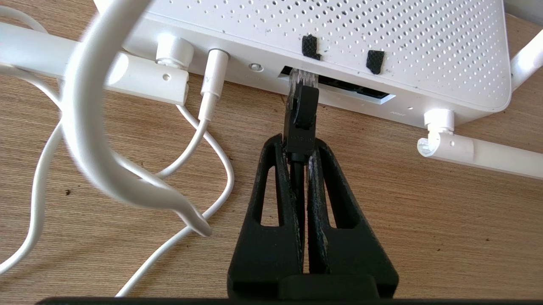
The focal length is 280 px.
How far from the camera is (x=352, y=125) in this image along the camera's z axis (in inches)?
6.20

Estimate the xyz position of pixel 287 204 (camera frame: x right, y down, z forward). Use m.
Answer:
(0.005, 0.016, 0.090)

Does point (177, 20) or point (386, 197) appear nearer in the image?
point (177, 20)

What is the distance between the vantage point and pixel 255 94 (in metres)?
0.14

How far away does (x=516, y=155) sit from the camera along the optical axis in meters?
0.15

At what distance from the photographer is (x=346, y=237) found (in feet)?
0.26

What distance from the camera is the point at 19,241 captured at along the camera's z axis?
0.11 metres

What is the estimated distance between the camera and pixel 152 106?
0.425 ft

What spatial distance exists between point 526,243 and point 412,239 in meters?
0.09

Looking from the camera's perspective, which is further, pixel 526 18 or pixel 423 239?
pixel 526 18

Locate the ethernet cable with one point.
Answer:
(302,106)

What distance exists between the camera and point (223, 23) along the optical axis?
0.11 meters

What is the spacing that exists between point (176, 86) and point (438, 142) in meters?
0.13

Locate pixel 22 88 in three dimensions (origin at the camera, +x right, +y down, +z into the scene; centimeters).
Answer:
(-10.7, -2.9, 11.6)

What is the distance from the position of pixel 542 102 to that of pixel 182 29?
263mm

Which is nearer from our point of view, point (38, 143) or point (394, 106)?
point (38, 143)

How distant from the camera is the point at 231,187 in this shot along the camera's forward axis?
5.10 inches
